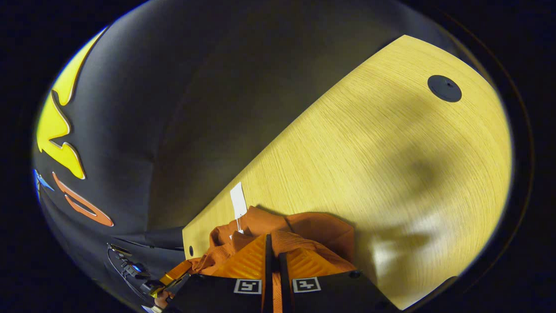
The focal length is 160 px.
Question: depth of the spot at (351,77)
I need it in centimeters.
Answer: About 23.6 centimeters

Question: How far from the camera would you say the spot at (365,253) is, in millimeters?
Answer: About 131 millimeters

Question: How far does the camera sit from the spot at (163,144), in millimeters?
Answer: About 188 millimeters

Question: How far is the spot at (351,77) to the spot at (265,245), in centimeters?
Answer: About 30.7 centimeters

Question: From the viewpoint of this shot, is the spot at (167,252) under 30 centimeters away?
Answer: No

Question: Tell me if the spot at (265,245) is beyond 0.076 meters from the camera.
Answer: Yes

